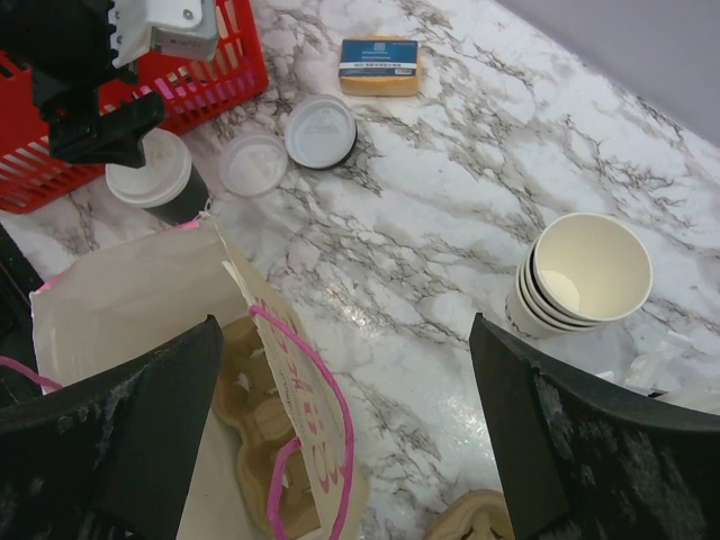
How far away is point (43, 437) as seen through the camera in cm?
6.8

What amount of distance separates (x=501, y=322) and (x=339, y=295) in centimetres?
18.6

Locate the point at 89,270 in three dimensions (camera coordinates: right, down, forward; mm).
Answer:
(-167, -1, 267)

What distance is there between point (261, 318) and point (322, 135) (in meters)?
0.37

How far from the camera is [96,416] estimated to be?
0.08m

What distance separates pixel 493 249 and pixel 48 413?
1.613ft

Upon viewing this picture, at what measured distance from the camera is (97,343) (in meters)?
0.30

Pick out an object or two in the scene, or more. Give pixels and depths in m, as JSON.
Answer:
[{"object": "cardboard cup carrier", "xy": [254, 450], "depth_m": 0.433}, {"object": "yellow packet", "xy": [380, 65], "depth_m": 0.570}]

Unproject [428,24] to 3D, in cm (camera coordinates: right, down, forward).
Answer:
(9.3, -35.5, 62.7)

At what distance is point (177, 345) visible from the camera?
118 millimetres

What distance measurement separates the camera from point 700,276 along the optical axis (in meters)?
0.49

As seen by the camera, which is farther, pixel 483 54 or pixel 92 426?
pixel 483 54

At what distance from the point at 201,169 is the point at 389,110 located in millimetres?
262

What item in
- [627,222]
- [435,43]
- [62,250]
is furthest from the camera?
[435,43]

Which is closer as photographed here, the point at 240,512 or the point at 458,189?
the point at 240,512

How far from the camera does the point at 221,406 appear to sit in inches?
17.57

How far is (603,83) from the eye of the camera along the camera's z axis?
57.4cm

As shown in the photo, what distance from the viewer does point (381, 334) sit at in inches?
19.65
